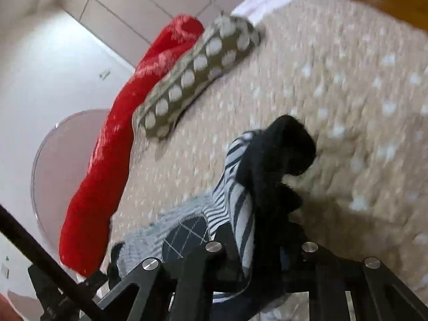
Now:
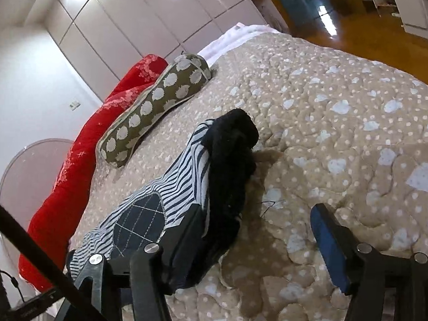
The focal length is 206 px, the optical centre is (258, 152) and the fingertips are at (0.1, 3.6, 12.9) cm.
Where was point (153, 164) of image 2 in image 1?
[207, 150]
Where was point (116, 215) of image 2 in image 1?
[164, 231]
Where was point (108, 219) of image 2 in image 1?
[155, 230]
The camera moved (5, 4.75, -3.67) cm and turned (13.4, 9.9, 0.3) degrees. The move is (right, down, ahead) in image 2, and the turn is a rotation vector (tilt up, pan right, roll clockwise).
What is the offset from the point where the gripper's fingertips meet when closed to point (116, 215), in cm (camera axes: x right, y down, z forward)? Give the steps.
Match in image 1: (164, 231)
Lens distortion: too large to triangulate
Depth ≈ 20.6 cm
Right of the camera ≈ -18.0 cm
Down from the camera ≈ 8.0 cm
From the fingertips = (right, down, depth) - fingertips = (-18.0, 8.0, 20.6) - (0.1, 3.6, 12.9) = (-18.1, 4.4, 7.7) cm
Between the fingers? no
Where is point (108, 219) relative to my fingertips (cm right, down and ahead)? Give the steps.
Match in image 1: (155, 230)
Lens distortion: too large to triangulate
Depth ≈ 21.4 cm
Right of the camera ≈ -20.4 cm
Down from the camera ≈ 9.1 cm
From the fingertips = (right, down, depth) - fingertips = (-20.4, 9.1, 21.4) - (0.1, 3.6, 12.9) = (-20.5, 5.5, 8.5) cm
Between the fingers? no
